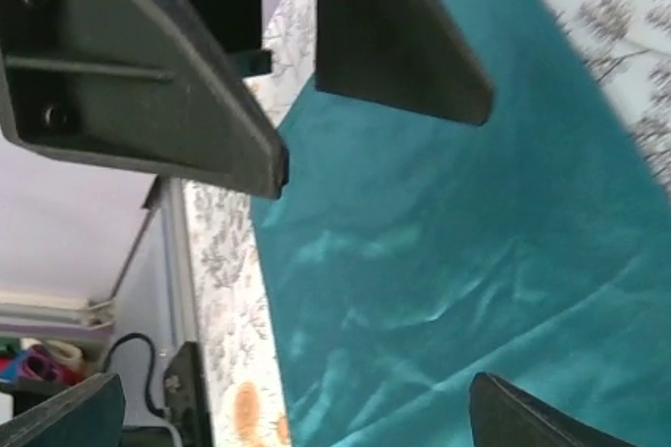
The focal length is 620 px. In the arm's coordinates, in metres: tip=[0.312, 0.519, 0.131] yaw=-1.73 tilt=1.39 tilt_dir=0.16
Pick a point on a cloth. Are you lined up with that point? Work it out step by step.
Cloth: pixel (434, 251)
Going straight down, the gripper lands at: (578, 420)
Offset right in the image: about -0.056 m
Offset up in the image: about 0.080 m
Image right, in the arm's axes = (cos(yaw), sin(yaw)) = (cos(-1.73), sin(-1.73)) = (-0.159, -0.987)
Image up, in the arm's axes = (-sin(yaw), cos(yaw)) = (0.987, -0.159)
Move = offset right * image right + offset up * image up = -0.056 * (-0.159, -0.987) + 0.080 * (0.987, -0.159) = (0.088, 0.043) m
Goal = tip + move = (0.312, 0.519) + (0.088, 0.043) = (0.400, 0.562) m
Length of the move = sqrt(0.088^2 + 0.043^2) = 0.098 m
Lined up (within 0.02 m)? 0.098 >= 0.02, so no
